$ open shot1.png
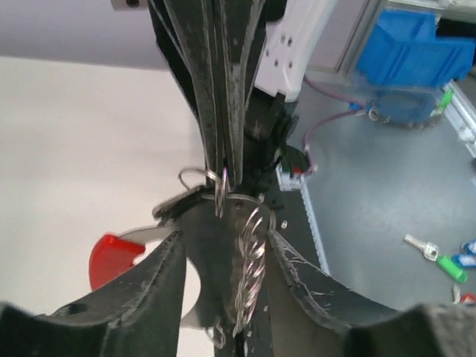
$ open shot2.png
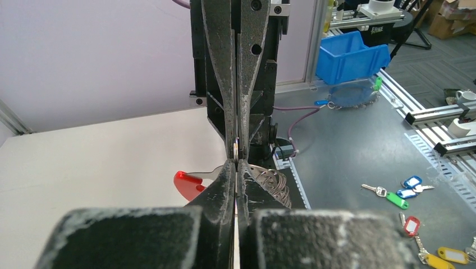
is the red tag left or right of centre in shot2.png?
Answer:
right
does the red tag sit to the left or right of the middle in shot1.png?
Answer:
left
